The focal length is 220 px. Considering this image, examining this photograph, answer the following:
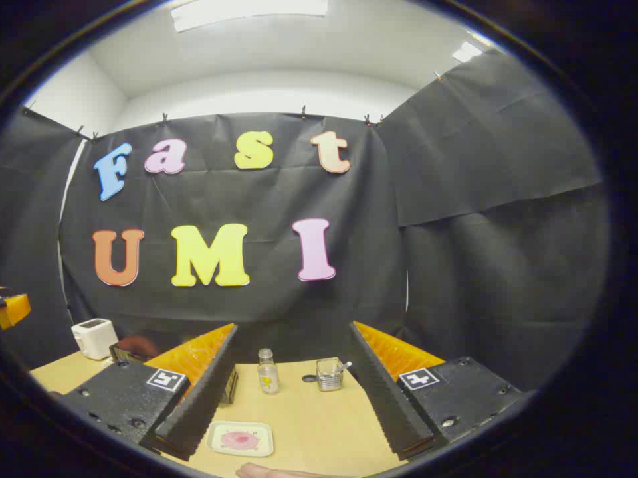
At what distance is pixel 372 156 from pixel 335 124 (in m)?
0.318

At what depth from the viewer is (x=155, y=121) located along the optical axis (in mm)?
787

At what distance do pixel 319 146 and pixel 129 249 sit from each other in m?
1.145

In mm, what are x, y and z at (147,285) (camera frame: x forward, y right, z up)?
(716, -767, -242)

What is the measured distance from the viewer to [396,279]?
1.029 meters

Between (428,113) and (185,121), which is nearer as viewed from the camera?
(428,113)

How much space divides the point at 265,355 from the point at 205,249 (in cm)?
59.3

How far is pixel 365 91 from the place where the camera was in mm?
1276

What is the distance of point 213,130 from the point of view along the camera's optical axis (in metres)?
0.912

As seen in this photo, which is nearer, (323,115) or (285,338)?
(285,338)

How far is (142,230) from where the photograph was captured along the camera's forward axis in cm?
74.3

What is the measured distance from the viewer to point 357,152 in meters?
1.112

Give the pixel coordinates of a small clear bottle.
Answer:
(267, 373)

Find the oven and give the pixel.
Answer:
(129, 350)

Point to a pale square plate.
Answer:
(240, 439)

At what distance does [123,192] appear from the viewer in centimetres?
70.6

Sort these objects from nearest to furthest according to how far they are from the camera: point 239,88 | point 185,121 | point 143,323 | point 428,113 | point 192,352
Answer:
point 192,352
point 143,323
point 428,113
point 185,121
point 239,88

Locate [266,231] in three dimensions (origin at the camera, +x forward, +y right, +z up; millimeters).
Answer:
(942, -232, 39)

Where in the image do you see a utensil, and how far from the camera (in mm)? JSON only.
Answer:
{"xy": [330, 374], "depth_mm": 526}

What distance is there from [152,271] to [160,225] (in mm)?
250

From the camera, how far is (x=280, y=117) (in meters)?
1.045
